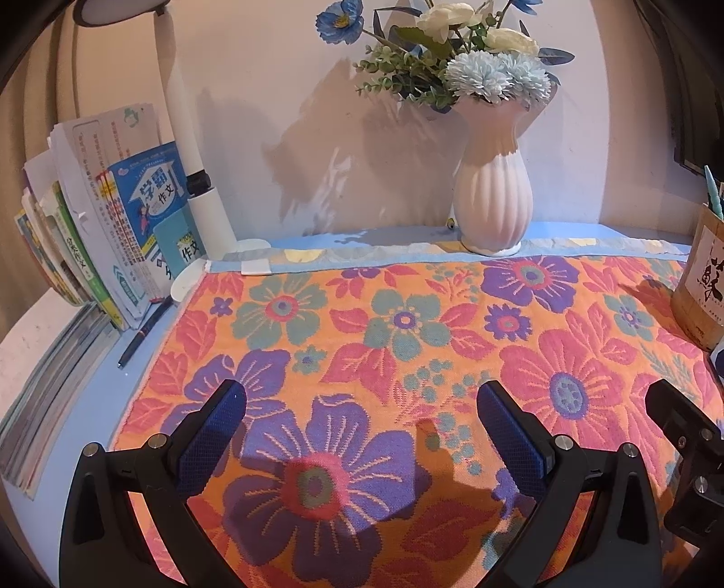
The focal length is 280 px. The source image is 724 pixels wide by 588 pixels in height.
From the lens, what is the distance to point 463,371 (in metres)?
0.170

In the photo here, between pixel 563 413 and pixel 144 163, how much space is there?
50.6cm

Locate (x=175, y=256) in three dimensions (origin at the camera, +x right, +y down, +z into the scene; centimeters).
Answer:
(-27.5, -6.8, 34.8)

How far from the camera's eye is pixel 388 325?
21.4cm

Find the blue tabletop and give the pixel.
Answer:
[82,407]

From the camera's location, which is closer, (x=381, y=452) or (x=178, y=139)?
(x=381, y=452)

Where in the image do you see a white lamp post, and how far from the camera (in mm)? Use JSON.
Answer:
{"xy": [184, 127], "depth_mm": 252}

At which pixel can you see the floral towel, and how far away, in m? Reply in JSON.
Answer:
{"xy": [407, 343], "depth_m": 0.197}

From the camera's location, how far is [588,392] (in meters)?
0.130

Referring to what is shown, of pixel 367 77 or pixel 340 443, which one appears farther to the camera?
pixel 367 77

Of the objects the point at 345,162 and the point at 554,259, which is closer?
the point at 554,259

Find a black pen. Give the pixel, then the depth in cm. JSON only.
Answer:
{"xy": [144, 332], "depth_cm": 26.7}

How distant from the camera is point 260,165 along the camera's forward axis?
34.8cm

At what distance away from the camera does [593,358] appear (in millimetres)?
148

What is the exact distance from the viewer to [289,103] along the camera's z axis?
0.291 meters

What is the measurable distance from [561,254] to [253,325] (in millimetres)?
338

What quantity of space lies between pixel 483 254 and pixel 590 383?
0.607 feet

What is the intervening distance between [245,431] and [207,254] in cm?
29.2

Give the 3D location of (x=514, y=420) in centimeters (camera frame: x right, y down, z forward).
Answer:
(5.2, 4.0, 7.7)

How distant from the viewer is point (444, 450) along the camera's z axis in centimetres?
13.0

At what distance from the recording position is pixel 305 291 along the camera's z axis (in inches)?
10.48
